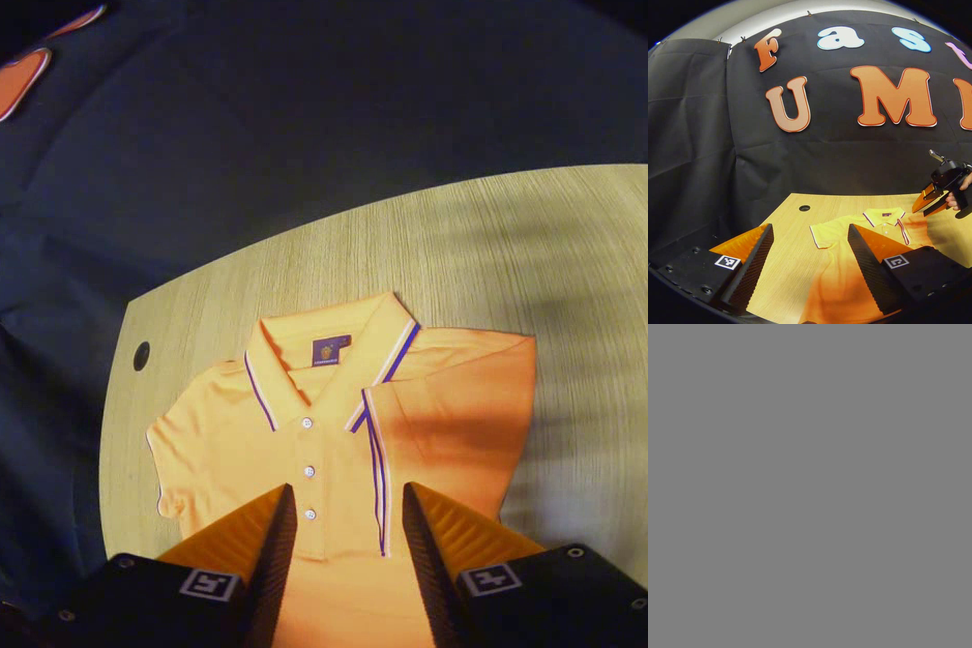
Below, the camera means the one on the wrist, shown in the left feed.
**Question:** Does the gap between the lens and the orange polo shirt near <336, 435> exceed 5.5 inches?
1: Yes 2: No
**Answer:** 1

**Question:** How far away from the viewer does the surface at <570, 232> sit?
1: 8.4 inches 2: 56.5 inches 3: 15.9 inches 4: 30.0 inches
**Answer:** 1

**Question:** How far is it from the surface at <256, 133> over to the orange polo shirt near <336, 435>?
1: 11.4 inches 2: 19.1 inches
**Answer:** 1

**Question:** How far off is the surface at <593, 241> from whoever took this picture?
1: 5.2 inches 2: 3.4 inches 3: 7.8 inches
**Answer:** 3

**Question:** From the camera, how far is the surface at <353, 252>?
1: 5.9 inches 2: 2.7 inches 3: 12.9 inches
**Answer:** 3

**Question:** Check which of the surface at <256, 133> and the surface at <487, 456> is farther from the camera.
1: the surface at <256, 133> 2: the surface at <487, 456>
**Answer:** 1

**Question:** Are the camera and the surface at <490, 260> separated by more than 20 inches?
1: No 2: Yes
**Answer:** 1

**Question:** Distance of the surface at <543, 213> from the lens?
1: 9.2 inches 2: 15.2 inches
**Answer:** 1

